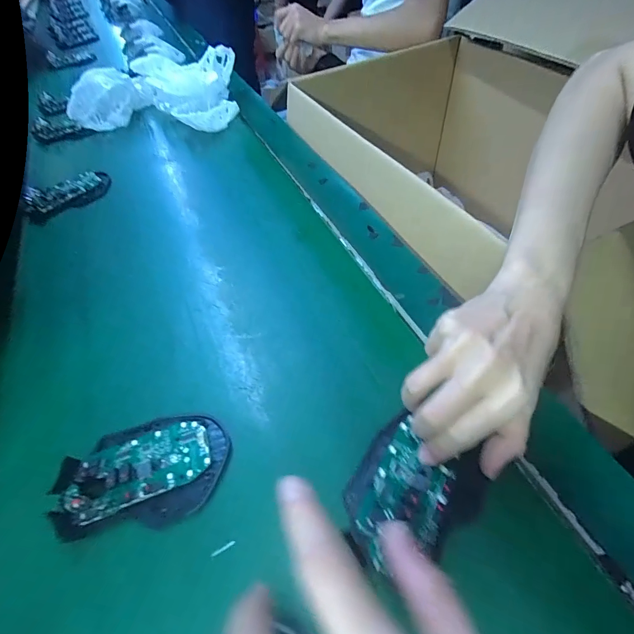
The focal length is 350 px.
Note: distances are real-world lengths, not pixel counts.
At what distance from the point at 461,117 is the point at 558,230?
21.82 inches

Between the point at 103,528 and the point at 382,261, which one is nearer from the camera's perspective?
the point at 103,528

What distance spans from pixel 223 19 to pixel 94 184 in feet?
3.038

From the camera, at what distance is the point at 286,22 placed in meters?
0.758

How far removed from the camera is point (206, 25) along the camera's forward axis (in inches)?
42.01

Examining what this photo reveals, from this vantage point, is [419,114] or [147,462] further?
[419,114]

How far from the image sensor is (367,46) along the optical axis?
31.06 inches

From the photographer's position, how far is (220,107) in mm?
573

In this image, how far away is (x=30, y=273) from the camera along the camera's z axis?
1.323 feet

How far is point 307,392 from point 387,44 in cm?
85.4

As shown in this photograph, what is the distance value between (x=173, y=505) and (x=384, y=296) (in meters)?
0.246

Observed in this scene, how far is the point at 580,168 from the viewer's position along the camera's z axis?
245 mm

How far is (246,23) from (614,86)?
4.007 ft

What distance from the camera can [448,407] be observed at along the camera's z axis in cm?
20.2

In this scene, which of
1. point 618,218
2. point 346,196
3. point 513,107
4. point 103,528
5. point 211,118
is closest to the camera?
point 103,528

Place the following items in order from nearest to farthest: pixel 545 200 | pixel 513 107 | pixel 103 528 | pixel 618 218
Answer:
pixel 103 528 < pixel 545 200 < pixel 618 218 < pixel 513 107

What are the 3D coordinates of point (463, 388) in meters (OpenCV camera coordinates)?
(0.084, 0.041, 0.200)

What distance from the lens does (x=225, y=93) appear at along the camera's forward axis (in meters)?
0.617

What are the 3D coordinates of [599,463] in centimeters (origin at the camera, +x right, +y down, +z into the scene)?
(19.1, 9.9, 23.6)

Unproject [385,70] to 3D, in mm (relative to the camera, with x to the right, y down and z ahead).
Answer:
(121, -436, 618)

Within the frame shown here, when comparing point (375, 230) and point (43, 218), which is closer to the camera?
point (375, 230)

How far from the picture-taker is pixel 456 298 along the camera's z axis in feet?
1.083

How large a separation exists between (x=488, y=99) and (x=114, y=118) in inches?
25.45
